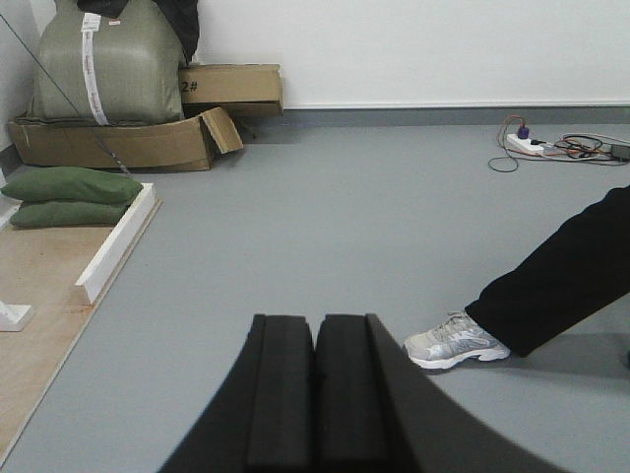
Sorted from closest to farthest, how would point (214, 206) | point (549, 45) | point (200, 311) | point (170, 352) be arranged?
point (170, 352)
point (200, 311)
point (214, 206)
point (549, 45)

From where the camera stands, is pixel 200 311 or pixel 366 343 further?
pixel 200 311

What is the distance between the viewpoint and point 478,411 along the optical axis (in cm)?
113.8

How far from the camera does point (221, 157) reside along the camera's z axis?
7.965ft

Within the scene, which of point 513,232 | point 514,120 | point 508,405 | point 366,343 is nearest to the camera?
point 366,343

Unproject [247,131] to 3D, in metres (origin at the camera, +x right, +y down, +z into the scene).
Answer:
(-0.361, -0.482, 2.663)

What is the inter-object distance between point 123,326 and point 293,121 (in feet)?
5.293

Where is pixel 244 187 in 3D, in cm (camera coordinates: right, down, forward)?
(-30.3, -14.1, 213.5)

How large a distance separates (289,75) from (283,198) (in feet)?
2.815

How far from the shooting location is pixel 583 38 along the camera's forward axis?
2430mm

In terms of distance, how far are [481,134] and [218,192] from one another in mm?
1413

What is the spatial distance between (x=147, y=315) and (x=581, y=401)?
3.840 feet

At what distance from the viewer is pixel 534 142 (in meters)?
2.413

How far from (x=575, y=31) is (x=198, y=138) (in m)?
1.890

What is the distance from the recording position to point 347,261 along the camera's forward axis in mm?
1658

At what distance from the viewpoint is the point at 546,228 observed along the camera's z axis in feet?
5.937

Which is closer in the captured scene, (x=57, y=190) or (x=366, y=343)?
(x=366, y=343)

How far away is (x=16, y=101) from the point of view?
2.346 metres

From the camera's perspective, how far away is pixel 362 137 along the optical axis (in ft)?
8.471

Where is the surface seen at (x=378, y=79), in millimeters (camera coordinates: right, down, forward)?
(339, -739, 2576)

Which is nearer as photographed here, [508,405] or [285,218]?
[508,405]

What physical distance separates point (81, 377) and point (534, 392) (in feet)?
3.706

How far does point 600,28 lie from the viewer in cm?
239.9
